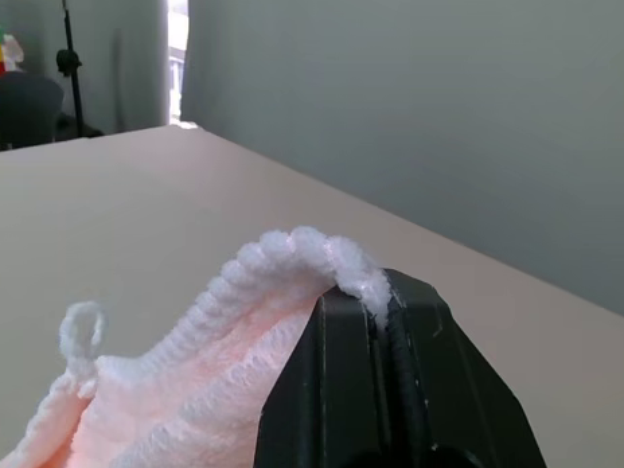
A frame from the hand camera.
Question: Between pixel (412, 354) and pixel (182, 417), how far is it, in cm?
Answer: About 5.5 centimetres

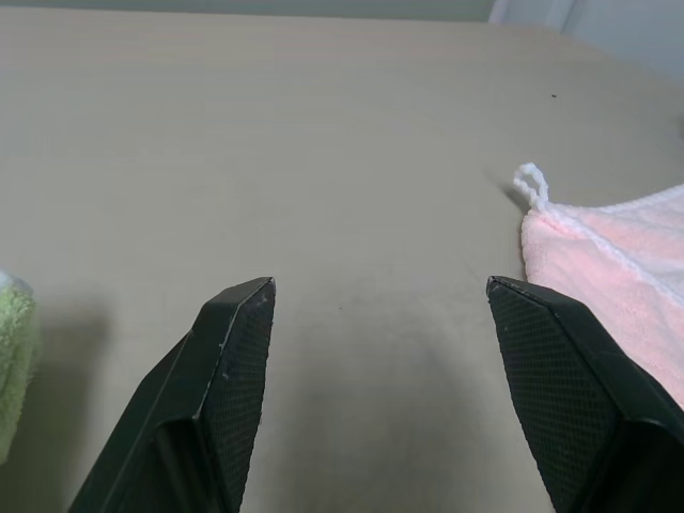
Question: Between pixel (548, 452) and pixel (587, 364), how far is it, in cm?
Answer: About 2.1 centimetres

